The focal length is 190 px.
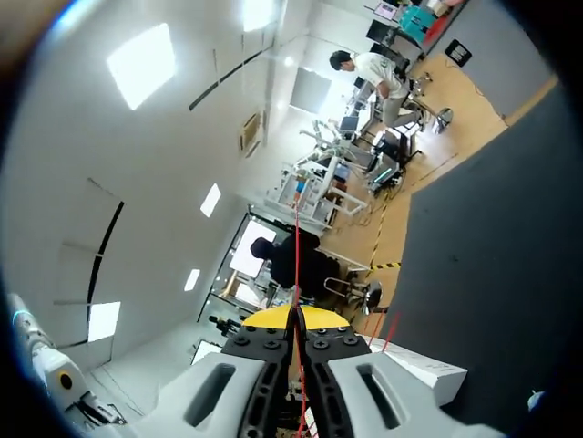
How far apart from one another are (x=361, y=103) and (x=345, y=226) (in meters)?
3.35

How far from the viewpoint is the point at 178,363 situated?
7.907 ft

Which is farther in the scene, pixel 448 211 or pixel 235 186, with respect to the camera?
pixel 235 186

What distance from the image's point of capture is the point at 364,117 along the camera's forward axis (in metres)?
1.92

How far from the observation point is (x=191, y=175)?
248.5 centimetres

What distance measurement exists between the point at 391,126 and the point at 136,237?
3.17m

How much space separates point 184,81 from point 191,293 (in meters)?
4.88

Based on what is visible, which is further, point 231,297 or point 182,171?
point 231,297

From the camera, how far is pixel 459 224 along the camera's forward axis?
319 millimetres

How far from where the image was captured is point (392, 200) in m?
2.21

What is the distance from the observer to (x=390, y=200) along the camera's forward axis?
2.26 m

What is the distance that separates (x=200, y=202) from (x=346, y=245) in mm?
2680

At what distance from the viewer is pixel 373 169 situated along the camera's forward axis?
237.1cm

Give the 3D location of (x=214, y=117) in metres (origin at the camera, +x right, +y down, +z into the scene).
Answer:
(-1.167, -1.509, 2.260)

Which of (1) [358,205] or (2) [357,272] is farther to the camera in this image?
(1) [358,205]

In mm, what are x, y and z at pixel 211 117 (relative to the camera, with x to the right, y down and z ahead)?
(-1177, -1473, 2193)

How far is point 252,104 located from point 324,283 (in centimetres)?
343.6

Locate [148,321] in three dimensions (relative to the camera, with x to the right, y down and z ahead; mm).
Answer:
(-2739, 1824, 2422)

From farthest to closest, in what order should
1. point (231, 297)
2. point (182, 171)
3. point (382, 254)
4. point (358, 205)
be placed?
point (231, 297) → point (358, 205) → point (182, 171) → point (382, 254)

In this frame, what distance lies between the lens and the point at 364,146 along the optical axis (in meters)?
3.48

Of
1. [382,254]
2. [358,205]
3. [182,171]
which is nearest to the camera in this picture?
[382,254]

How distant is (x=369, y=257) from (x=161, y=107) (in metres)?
2.83

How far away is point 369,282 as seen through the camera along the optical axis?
194.4cm
